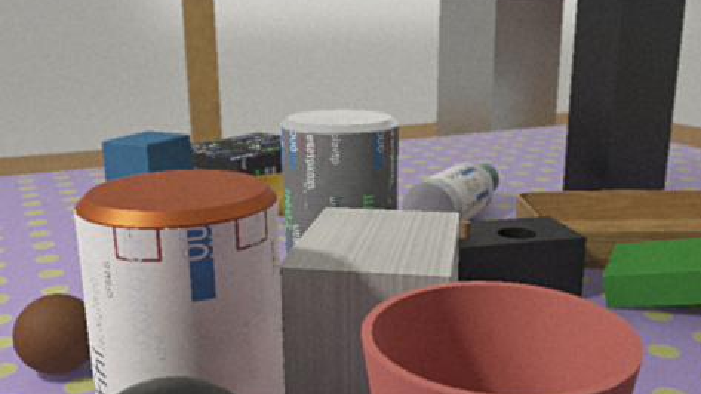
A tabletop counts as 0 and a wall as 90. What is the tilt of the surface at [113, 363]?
90°
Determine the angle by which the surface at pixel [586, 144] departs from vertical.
0°
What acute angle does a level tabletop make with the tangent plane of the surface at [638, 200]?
90°
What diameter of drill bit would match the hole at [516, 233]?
2.5 cm
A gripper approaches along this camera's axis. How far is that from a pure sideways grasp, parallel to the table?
14°
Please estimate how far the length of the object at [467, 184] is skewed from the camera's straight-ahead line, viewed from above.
30°
